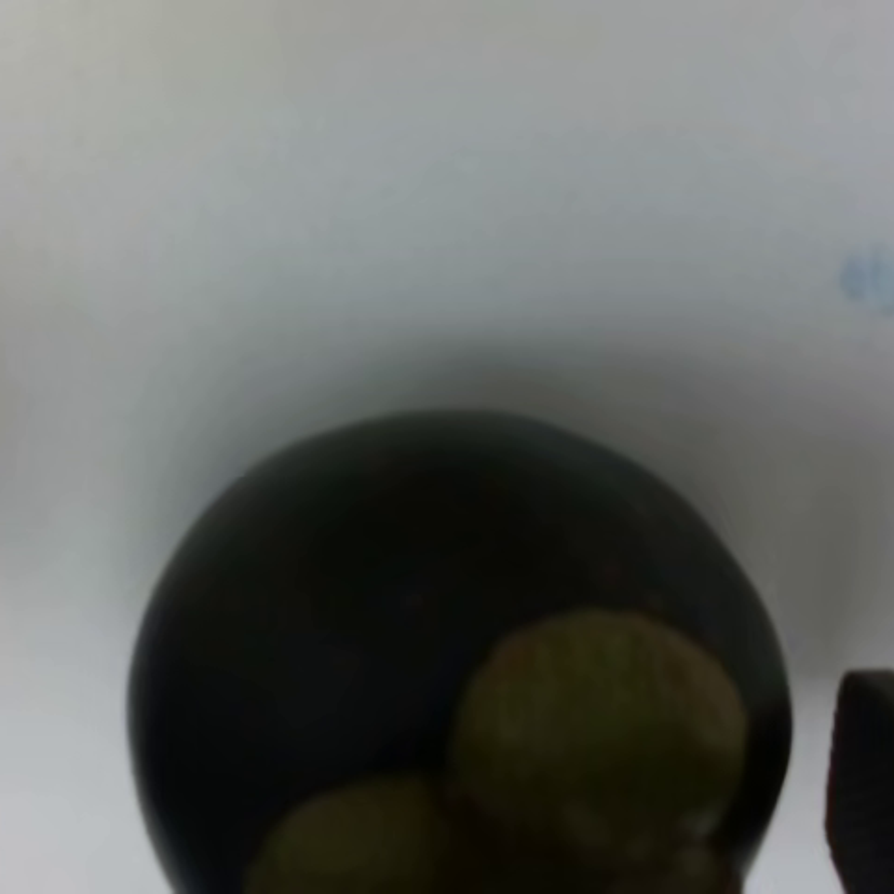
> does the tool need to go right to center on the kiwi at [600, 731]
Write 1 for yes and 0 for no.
1
